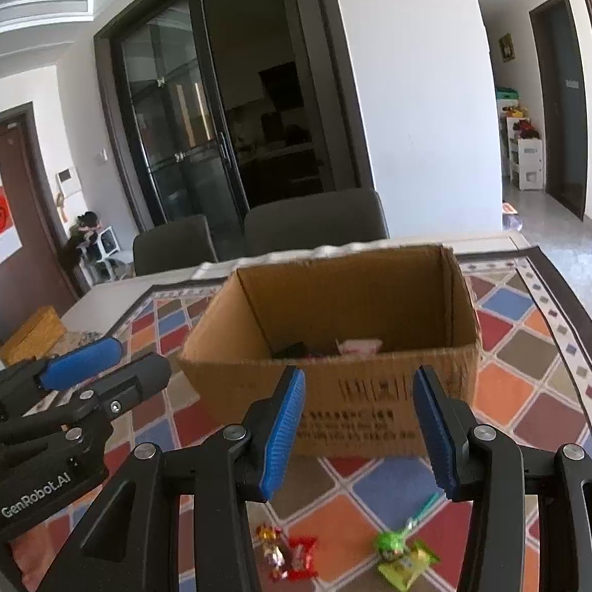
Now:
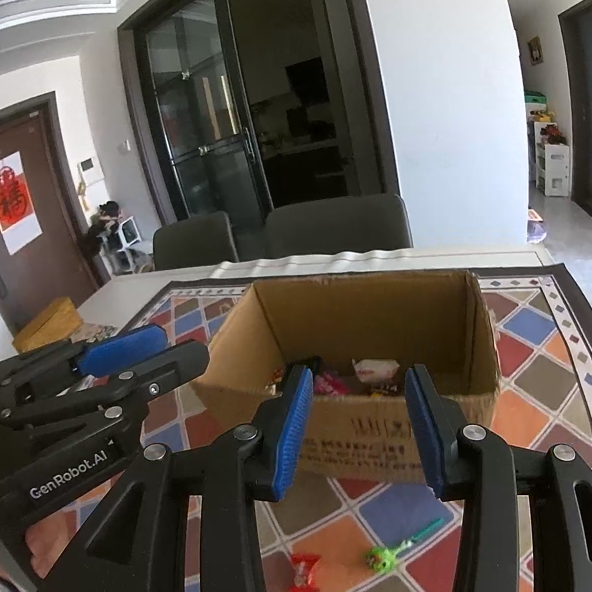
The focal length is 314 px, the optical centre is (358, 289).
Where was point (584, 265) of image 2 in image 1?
[561, 254]
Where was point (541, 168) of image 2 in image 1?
[514, 162]
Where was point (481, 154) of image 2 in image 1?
[454, 149]
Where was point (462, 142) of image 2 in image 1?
[435, 139]
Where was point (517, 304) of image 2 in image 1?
[494, 284]
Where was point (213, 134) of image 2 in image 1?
[188, 141]
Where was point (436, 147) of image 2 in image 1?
[409, 145]
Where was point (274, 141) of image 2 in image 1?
[249, 147]
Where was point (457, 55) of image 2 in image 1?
[428, 53]
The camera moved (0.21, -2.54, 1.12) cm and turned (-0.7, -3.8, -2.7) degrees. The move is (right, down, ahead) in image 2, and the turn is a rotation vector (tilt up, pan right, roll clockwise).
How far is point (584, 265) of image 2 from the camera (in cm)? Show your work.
Same point in image 1: (561, 254)
Lens distortion: too large to triangulate
Estimated depth ≈ 173.4 cm
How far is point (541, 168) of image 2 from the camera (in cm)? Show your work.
Same point in image 1: (514, 162)
Lens distortion: too large to triangulate
Estimated depth ≈ 289.2 cm
